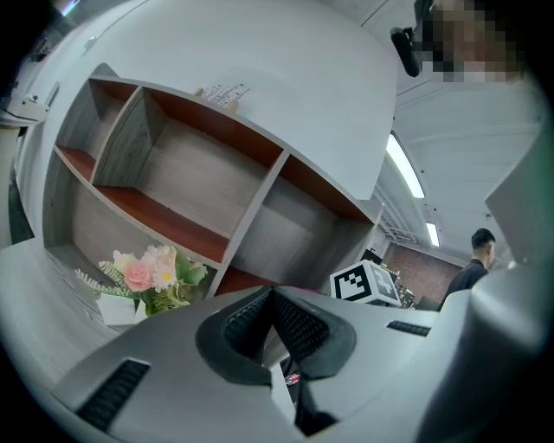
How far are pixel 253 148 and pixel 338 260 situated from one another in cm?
32.8

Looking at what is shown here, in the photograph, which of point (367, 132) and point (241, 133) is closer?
point (241, 133)

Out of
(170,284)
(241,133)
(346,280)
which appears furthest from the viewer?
(241,133)

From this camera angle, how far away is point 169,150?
243 mm

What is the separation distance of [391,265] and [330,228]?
5.706 m

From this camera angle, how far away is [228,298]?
83mm

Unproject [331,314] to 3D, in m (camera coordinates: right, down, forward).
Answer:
(0.030, 0.052, 0.061)

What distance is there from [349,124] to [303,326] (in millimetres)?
535

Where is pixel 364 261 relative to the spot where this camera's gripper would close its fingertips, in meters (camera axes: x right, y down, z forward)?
(0.123, 0.007, 0.059)

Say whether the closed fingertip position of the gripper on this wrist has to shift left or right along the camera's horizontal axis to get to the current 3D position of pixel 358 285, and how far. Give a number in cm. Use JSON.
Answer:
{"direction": "right", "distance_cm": 10.4}

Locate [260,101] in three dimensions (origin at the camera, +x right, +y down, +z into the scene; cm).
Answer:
(-4.3, -32.2, 27.6)

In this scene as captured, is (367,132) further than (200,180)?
Yes

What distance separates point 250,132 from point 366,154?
16.74 inches

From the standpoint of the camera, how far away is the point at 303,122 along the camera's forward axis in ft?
1.026

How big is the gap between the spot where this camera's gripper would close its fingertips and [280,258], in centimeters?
25.5

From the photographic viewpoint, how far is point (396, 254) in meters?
3.916

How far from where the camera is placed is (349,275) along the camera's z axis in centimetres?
17.4

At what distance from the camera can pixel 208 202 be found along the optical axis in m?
0.289

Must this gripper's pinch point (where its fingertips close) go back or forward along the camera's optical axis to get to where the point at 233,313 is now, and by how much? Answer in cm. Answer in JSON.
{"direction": "back", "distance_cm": 4.7}

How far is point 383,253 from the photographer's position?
4.366 meters

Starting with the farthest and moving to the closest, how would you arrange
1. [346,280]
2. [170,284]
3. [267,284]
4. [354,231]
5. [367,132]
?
1. [367,132]
2. [267,284]
3. [354,231]
4. [346,280]
5. [170,284]

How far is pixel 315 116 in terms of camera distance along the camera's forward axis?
0.317m

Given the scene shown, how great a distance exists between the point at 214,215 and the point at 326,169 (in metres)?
0.332

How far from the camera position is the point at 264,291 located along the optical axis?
0.321 ft

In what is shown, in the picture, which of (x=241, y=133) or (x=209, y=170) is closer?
(x=241, y=133)

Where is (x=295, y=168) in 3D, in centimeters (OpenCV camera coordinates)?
(3.5, -9.9, 23.2)

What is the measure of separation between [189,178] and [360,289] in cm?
39.3
